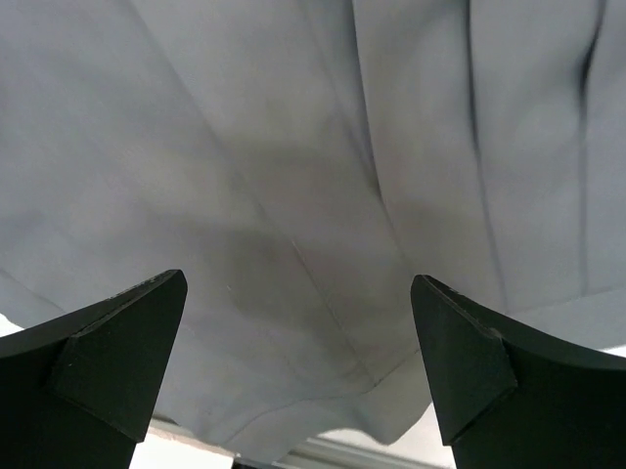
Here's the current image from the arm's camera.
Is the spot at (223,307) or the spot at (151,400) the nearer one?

the spot at (151,400)

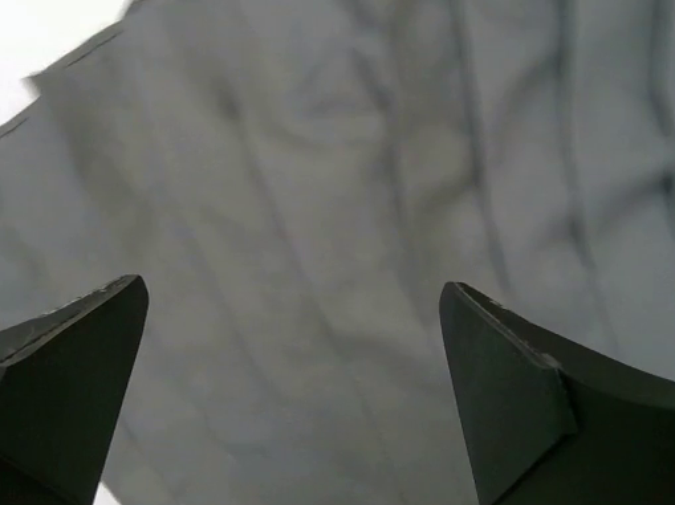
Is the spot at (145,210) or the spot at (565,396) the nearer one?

the spot at (565,396)

